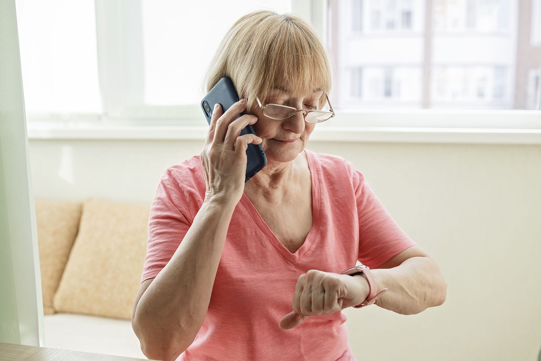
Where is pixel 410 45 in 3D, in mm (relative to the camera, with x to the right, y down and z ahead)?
(559, -536, 1828)

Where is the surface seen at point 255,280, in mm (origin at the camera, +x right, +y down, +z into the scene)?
(-33, 227, 1042)

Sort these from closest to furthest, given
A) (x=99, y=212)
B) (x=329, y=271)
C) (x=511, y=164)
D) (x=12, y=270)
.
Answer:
1. (x=12, y=270)
2. (x=329, y=271)
3. (x=511, y=164)
4. (x=99, y=212)

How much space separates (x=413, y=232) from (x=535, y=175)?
0.46 metres

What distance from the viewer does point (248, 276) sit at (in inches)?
41.0

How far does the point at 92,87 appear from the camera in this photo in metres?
2.10

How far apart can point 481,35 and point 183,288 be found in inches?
60.1

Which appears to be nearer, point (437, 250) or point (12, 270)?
point (12, 270)

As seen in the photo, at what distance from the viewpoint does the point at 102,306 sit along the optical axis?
183cm

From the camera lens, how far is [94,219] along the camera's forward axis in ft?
6.45

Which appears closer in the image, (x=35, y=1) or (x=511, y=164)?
(x=511, y=164)

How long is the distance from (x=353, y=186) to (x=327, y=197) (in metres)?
0.09

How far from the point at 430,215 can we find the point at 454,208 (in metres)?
0.09

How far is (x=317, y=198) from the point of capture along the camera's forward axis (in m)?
1.19

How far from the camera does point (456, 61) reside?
1.81 metres

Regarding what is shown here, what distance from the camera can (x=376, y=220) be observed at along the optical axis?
1.21 m

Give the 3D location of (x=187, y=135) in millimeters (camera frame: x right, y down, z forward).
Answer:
(-342, -184, 1890)

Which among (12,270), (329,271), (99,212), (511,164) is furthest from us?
(99,212)

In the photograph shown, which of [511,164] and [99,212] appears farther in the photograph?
[99,212]

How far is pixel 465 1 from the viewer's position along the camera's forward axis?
1.77 meters

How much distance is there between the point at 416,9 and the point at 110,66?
51.9 inches

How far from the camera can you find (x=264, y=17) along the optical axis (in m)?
1.08

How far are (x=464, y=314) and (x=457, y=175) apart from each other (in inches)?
20.5
